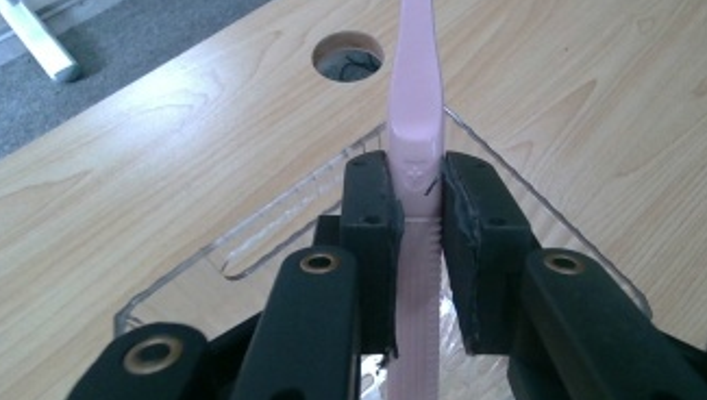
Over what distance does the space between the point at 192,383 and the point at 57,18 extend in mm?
1526

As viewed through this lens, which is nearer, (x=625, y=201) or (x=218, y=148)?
(x=625, y=201)

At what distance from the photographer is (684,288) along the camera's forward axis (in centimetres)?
22.3

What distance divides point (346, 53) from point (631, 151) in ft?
0.64

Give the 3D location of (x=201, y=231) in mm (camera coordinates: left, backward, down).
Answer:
(81, -260, 17)

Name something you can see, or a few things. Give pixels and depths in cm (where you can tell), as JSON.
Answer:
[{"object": "clear square-walled plastic box", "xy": [283, 225]}, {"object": "slim pink plastic toothbrush", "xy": [414, 111], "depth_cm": 10.0}]

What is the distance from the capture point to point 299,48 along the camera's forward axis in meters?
0.33

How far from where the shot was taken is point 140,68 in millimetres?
1179

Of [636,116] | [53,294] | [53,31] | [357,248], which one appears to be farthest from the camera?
[53,31]

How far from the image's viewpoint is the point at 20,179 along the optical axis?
0.28 m

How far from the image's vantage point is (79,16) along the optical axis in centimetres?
128.7

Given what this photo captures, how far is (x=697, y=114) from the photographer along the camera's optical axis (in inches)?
10.89

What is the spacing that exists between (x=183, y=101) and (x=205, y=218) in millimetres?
89

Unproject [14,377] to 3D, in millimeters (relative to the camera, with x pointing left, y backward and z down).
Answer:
(156, -228, 82)

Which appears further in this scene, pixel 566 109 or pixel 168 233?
pixel 566 109

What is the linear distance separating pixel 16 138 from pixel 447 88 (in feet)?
3.70

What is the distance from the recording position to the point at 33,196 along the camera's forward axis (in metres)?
0.28

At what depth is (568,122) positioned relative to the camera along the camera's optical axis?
28.0 centimetres
